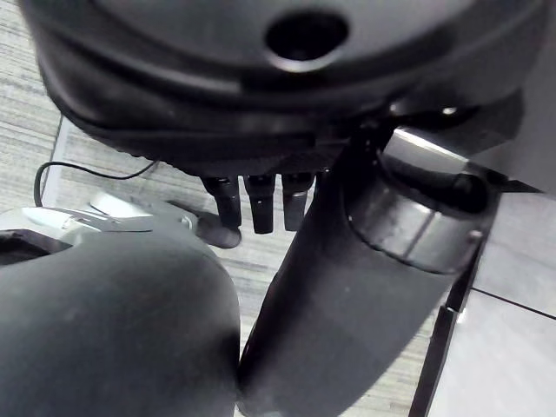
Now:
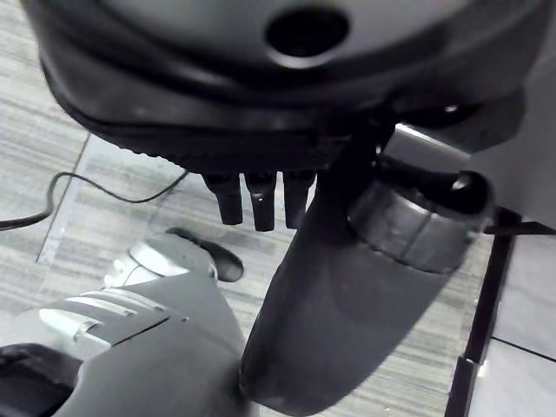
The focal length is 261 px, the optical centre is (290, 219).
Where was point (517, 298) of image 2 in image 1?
[497, 252]
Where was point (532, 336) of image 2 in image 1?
[508, 287]
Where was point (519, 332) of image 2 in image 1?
[496, 283]
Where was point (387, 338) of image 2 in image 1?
on the gripper
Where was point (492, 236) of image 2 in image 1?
hidden
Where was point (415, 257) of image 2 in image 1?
on the gripper
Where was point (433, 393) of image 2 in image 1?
[416, 338]
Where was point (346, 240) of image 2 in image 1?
on the gripper
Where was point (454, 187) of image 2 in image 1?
on the gripper
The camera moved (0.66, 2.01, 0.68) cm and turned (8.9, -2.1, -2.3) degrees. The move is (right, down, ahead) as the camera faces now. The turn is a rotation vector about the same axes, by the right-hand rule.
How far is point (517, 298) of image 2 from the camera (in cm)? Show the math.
In image 1: (497, 252)
Lens distortion: small
Corrected for the turn = (497, 252) rotated by (-8.9, 2.1, 2.3) degrees = (519, 305)
Disparity in y = 305 - 298 = 7 px, too small to triangulate
Depth: about 61.5 cm
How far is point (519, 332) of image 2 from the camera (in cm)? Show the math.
In image 1: (496, 283)
Lens distortion: small
Corrected for the turn = (496, 283) rotated by (-8.9, 2.1, 2.3) degrees = (520, 340)
Disparity in y = 340 - 332 = 8 px, too small to triangulate
Depth: about 59.1 cm
